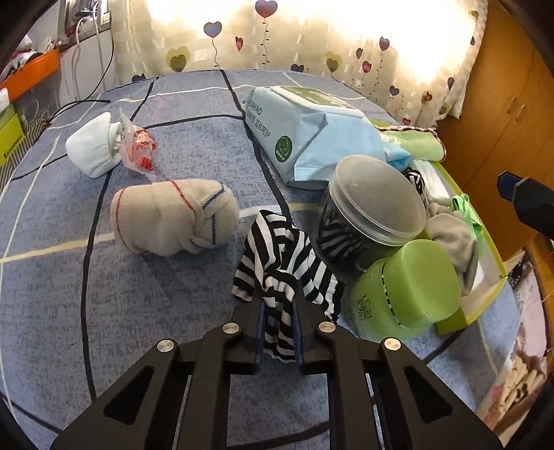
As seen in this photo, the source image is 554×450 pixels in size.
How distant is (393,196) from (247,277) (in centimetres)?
10.3

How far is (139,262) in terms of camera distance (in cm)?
12.4

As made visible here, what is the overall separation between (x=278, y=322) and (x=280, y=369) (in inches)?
1.28

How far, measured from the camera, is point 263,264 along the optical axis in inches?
4.29

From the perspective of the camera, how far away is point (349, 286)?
0.143 metres

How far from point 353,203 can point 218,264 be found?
0.299 ft

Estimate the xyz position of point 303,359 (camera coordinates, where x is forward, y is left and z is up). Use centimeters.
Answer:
(6.7, -1.0, -4.6)

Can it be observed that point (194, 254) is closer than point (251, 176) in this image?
Yes

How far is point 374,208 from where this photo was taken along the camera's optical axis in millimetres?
109

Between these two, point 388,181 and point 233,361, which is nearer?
point 233,361

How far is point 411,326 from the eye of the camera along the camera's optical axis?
0.273 feet

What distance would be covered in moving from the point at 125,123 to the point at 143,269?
0.424 ft

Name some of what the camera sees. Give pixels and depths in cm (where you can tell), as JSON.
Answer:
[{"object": "dark lidded jar", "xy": [374, 208], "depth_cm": 10.9}, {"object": "blue bedspread", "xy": [156, 294], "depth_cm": 11.5}, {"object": "black-and-white striped cloth", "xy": [284, 260], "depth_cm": 11.6}, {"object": "heart-print curtain", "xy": [312, 45]}]

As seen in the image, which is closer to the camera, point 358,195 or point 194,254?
point 358,195

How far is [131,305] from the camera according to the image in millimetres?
107

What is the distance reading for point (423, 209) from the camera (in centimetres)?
11.9

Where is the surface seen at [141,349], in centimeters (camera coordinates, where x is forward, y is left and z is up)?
(9.4, 7.9, -6.9)

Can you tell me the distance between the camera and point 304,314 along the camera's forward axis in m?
0.088
